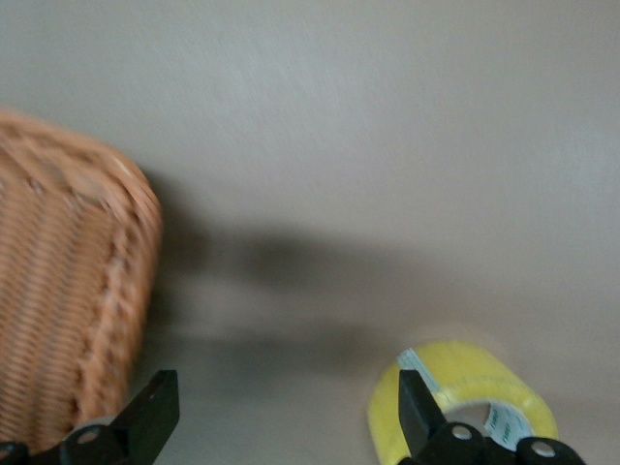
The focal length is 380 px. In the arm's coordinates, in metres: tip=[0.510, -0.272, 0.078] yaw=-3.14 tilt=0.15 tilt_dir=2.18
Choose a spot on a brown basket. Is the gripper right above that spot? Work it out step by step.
Brown basket: at (80, 220)
Where the gripper would land: (285, 307)
Error right in the image ≈ -0.116 m
Error up in the image ≈ 0.061 m
Image right, in the arm's axes = (cos(yaw), sin(yaw)) = (cos(-3.14), sin(-3.14)) = (-1.000, -0.002)
Image up, in the arm's axes = (-sin(yaw), cos(yaw)) = (0.002, -1.000)
Move = error right × image right + error up × image up = -0.116 × (-1.000, -0.002) + 0.061 × (0.002, -1.000) = (0.116, -0.061) m
Target = tip + move = (0.510, -0.272) + (0.116, -0.061) = (0.626, -0.333) m
Distance to move = √(0.116² + (-0.061)²) = 0.131 m
Lined up (within 0.02 m)? 0.131 ≥ 0.02, so no
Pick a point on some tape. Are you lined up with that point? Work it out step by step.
Tape: at (463, 377)
Where the gripper would land: (285, 307)
Error right in the image ≈ 0.104 m
Error up in the image ≈ -0.035 m
Image right, in the arm's axes = (cos(yaw), sin(yaw)) = (cos(-3.14), sin(-3.14)) = (-1.000, -0.002)
Image up, in the arm's axes = (-sin(yaw), cos(yaw)) = (0.002, -1.000)
Move = error right × image right + error up × image up = 0.104 × (-1.000, -0.002) + (-0.035) × (0.002, -1.000) = (-0.104, 0.035) m
Target = tip + move = (0.510, -0.272) + (-0.104, 0.035) = (0.406, -0.237) m
Distance to move = √((-0.104)² + 0.035²) = 0.110 m
Lined up (within 0.02 m)? 0.110 ≥ 0.02, so no
